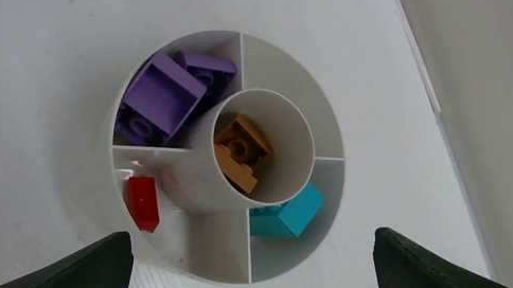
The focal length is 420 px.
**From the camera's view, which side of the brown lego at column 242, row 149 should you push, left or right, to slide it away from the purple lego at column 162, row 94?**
left

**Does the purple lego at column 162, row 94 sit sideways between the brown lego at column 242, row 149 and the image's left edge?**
yes

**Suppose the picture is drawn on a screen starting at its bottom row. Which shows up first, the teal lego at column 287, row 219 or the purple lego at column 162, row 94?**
the teal lego

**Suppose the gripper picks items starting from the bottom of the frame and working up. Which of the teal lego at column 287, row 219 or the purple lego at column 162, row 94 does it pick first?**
the teal lego

